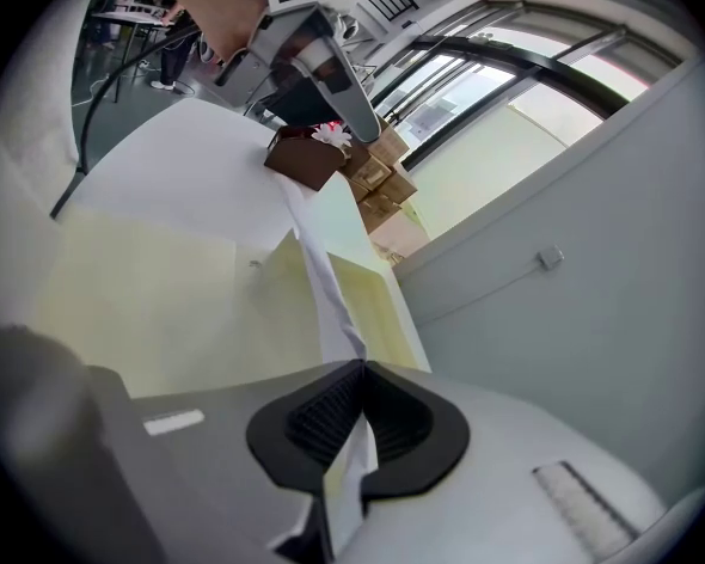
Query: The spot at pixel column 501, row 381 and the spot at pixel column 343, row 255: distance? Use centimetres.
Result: 85 centimetres
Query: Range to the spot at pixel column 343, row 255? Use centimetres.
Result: 28 centimetres
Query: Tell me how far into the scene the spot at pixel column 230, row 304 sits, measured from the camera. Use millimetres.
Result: 185 millimetres
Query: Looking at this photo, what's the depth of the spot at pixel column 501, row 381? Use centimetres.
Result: 57 centimetres
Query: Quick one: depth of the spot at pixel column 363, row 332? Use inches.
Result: 12 inches
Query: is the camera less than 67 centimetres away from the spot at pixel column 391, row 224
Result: no
